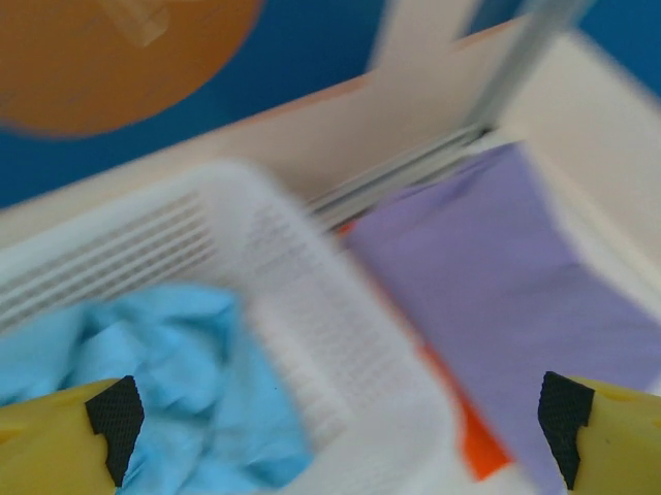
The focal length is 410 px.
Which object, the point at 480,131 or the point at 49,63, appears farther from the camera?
the point at 480,131

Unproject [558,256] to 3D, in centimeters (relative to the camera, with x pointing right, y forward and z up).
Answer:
(23.6, 41.9, -1.0)

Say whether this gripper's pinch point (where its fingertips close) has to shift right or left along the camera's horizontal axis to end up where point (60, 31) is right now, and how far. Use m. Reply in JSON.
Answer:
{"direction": "left", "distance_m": 0.121}

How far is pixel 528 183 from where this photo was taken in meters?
0.430

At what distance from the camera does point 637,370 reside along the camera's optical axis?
359mm

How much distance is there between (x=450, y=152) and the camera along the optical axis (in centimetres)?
51.7

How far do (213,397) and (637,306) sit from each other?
403mm

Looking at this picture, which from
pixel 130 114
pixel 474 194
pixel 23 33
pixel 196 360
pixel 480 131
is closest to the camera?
pixel 23 33

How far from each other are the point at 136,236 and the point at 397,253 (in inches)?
8.70

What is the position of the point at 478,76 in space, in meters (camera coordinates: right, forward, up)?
(0.174, 0.474, 0.200)

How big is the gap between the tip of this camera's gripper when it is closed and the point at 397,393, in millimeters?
197

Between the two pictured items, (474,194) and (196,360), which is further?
(474,194)

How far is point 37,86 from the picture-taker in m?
0.190

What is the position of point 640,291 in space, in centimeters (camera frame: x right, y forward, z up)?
(34.4, 44.6, -4.9)

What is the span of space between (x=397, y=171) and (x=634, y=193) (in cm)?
26.3

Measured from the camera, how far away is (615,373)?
14.06 inches

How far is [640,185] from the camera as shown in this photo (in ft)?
1.439

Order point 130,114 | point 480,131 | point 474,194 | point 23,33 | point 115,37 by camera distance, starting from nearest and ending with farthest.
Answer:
point 23,33 < point 115,37 < point 130,114 < point 474,194 < point 480,131

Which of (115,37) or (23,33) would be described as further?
(115,37)

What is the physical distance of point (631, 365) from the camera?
0.362 m

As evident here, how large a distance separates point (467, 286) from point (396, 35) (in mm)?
229

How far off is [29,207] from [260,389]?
19.9 centimetres

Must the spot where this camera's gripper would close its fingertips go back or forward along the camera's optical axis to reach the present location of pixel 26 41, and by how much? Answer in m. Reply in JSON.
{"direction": "forward", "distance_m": 0.080}

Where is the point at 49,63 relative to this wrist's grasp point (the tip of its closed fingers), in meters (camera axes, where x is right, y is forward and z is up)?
(-0.132, 0.092, 0.120)

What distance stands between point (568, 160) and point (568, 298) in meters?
0.194

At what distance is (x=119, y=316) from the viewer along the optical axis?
0.303 m

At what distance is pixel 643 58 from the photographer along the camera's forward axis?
390 mm
